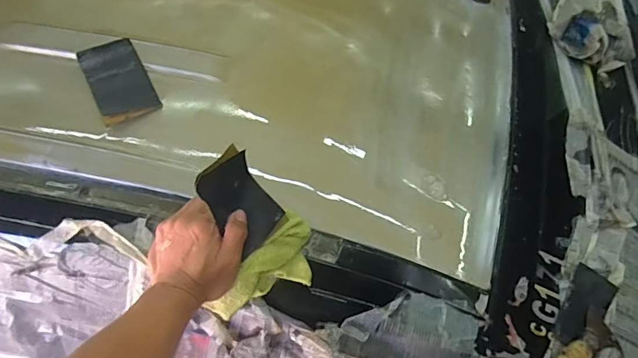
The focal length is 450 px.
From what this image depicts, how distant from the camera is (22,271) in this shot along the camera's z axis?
1.810ft

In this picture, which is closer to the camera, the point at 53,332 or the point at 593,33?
the point at 53,332

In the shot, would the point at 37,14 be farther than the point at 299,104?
Yes

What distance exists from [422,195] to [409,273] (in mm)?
107

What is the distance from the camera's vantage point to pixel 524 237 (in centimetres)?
61.8

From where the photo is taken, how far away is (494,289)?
575 millimetres

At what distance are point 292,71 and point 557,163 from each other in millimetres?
441

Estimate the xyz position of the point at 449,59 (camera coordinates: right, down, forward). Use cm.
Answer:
(20.9, -18.9, 69.5)

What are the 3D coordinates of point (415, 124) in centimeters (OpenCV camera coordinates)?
(13.9, -7.9, 63.2)

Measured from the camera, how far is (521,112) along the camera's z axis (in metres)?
0.705

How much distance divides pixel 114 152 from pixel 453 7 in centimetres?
58.8

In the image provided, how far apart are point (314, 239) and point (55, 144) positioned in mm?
333

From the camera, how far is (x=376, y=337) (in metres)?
0.529

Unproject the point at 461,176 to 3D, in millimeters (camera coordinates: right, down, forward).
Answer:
(206, -3, 626)

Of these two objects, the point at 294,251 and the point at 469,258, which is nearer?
the point at 294,251

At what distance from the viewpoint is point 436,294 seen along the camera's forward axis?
546 mm

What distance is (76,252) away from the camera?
0.528 metres

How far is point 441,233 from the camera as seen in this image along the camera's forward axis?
0.578 m

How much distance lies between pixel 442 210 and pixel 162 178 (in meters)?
0.362

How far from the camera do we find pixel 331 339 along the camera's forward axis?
51.5 cm

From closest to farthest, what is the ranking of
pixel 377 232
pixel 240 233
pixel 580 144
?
1. pixel 240 233
2. pixel 377 232
3. pixel 580 144

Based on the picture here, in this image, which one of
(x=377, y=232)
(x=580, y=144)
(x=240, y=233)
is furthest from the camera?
(x=580, y=144)

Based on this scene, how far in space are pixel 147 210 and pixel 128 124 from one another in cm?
11.5
